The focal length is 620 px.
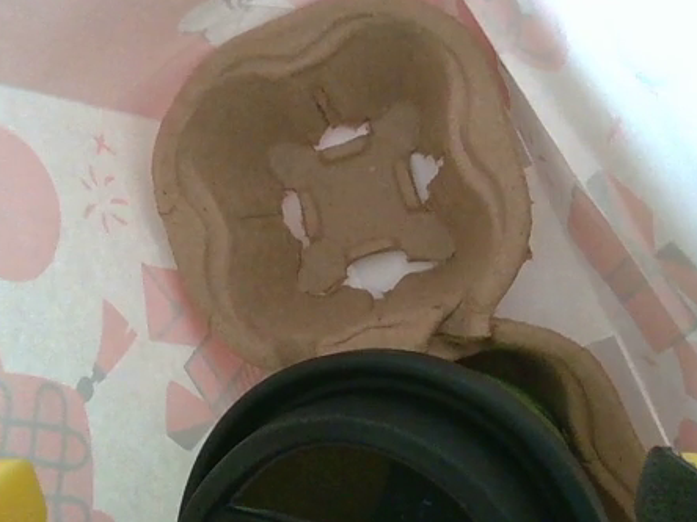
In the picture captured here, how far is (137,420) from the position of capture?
26.7 centimetres

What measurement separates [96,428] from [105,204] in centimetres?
9.7

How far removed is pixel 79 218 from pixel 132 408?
0.087 meters

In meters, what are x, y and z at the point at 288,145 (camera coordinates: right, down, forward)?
(-0.025, -0.048, 0.257)

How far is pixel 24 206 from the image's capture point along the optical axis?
26.5cm

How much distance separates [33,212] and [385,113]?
0.520 feet

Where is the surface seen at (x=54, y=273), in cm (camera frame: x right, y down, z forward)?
(-12.9, 0.5, 26.7)

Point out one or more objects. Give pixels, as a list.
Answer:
- takeout coffee [388,489]
- brown pulp cup carrier [341,192]

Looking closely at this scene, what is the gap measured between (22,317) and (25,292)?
0.011m

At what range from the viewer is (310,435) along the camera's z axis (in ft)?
0.453

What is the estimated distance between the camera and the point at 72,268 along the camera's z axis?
0.880 ft

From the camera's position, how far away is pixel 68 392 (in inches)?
10.19

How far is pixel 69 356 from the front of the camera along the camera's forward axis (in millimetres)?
263

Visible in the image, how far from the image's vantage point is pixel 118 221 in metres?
0.268

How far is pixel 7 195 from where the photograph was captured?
0.263 meters
